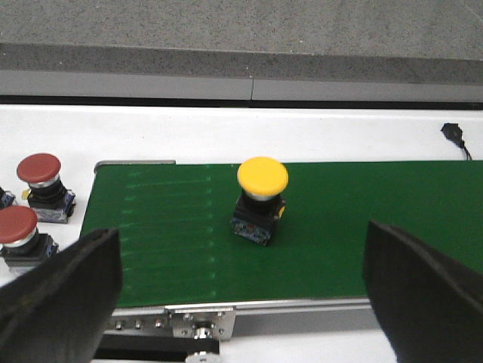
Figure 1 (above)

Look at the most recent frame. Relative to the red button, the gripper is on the right.
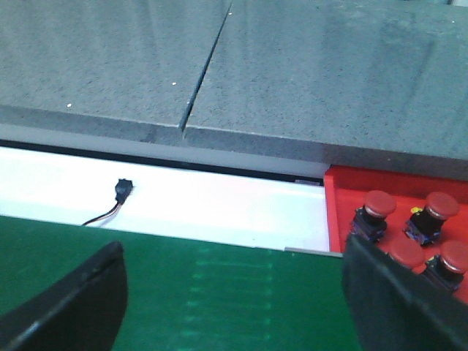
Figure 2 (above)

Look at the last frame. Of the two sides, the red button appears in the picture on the right.
